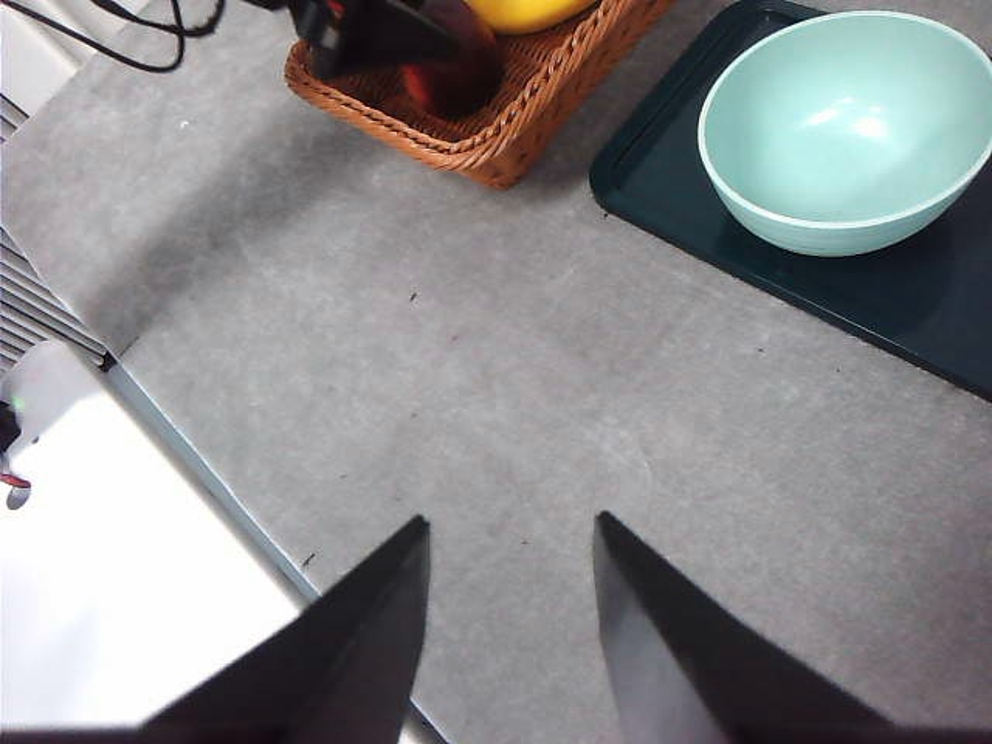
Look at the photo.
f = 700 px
Would going 60 cm forward leave the gripper's fingertips short of the teal bowl at (845, 130)? (Y/N)

N.

If the dark rectangular tray at (915, 298) moves right, does it get farther from the gripper? (Y/N)

Y.

If the gripper stays put, must the teal bowl at (845, 130) move to the right to align with it? (Y/N)

N.

Which direction on screen, down or up, brings the teal bowl at (845, 130) to the dark rectangular tray at (915, 298)?

Down.

